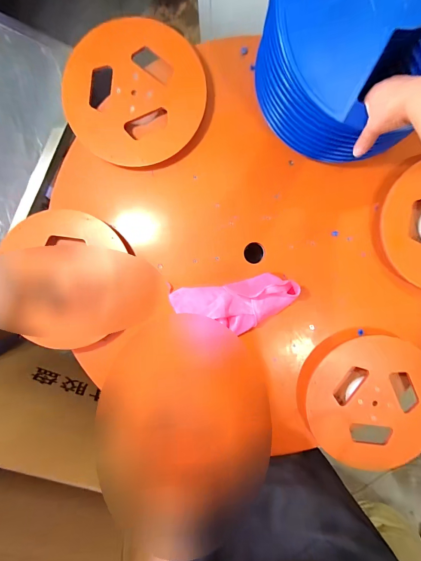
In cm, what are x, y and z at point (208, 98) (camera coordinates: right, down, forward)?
(-0.3, -36.8, 60.5)

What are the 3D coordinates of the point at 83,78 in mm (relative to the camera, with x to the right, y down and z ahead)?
(-239, -381, 565)

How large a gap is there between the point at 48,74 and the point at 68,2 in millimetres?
604

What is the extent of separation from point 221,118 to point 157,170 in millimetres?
168

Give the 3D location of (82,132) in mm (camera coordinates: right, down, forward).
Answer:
(-246, -284, 575)

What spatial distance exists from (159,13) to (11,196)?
0.854 m

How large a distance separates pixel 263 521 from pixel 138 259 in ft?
1.730

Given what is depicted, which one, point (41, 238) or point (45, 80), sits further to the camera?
point (45, 80)

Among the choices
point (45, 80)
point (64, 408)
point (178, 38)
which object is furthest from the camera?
point (64, 408)

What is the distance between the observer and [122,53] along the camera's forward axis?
57.0cm

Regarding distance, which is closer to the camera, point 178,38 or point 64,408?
point 178,38

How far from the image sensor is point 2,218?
0.674 meters

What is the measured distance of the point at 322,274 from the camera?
63.4 cm

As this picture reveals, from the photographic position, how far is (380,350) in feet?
1.982

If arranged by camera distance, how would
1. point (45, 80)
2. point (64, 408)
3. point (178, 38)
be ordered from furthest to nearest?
point (64, 408)
point (45, 80)
point (178, 38)

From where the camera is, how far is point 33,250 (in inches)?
23.23

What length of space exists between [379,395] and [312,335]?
6.73 inches

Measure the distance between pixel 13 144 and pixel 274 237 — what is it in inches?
24.22

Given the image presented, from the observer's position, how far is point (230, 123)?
0.607 metres

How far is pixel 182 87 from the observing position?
1.895ft

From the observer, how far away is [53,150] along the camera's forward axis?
667 mm

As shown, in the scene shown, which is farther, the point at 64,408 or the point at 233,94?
the point at 64,408

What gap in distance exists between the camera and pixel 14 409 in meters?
0.720
